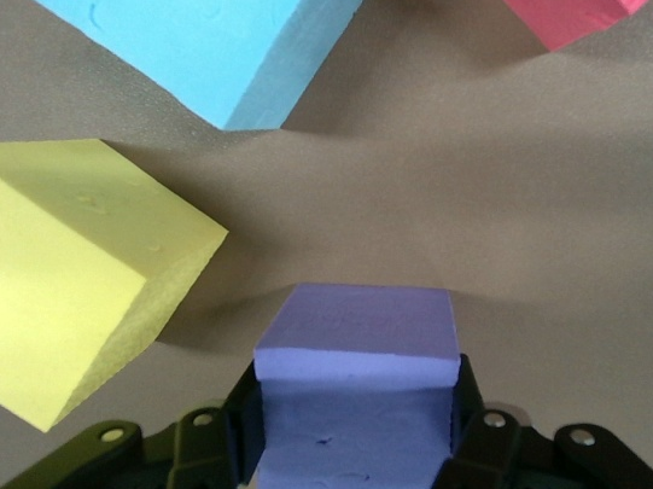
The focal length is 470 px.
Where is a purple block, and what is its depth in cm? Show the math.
Location: (357, 361)
Opposite edges: (263, 392), (452, 392)
Size in the image = 452 − 263 = 189 px
Physical size ≈ 5.5 cm
Distance from the camera = focal length × physical size ÷ size in the image = 470 × 5.5 ÷ 189 = 13.7 cm
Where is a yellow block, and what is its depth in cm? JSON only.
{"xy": [103, 250], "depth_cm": 12.6}
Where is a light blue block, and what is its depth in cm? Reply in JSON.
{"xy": [229, 11], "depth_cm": 11.3}
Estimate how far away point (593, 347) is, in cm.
18.9
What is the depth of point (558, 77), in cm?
17.0
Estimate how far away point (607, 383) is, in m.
0.192
